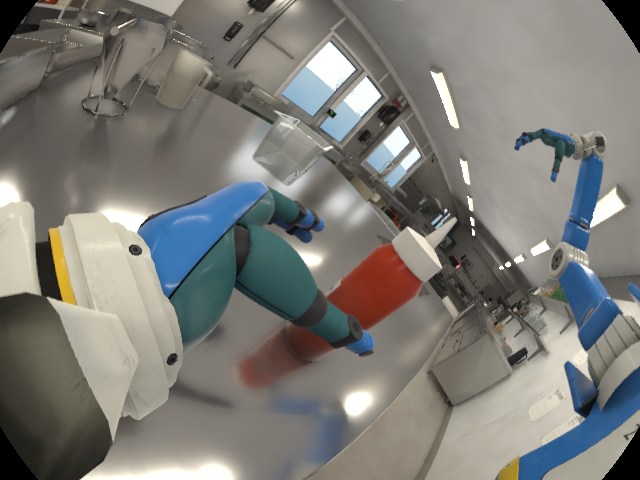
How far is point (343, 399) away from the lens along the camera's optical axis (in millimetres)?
228

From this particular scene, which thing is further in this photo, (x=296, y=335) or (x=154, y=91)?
(x=154, y=91)

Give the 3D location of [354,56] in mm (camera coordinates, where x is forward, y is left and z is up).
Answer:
(2248, -460, 2448)

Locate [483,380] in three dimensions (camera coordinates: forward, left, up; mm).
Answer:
(1667, -1829, -1572)

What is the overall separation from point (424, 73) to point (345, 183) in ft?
7.140

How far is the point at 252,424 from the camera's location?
0.472 ft

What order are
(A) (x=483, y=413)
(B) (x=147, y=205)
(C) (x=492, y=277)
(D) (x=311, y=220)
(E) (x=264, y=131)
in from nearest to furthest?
(D) (x=311, y=220) < (B) (x=147, y=205) < (E) (x=264, y=131) < (A) (x=483, y=413) < (C) (x=492, y=277)

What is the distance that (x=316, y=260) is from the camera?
0.434 m

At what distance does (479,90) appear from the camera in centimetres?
144.2

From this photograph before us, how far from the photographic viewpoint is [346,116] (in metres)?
3.105

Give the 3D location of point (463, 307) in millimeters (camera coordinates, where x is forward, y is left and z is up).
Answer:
(7784, -6062, -2851)

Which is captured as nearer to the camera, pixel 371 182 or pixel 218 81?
pixel 218 81

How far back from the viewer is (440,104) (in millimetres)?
2446

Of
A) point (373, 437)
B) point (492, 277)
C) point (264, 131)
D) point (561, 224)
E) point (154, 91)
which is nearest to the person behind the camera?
point (154, 91)

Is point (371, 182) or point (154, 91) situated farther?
point (371, 182)

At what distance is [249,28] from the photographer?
1.531 meters

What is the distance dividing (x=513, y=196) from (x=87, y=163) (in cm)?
417.6

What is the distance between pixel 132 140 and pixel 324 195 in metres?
0.645

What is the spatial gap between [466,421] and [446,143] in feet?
14.551

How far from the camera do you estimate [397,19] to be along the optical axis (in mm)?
1333

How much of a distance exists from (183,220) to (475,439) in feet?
7.333

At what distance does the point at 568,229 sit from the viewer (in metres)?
0.304

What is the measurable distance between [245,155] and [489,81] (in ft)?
7.064
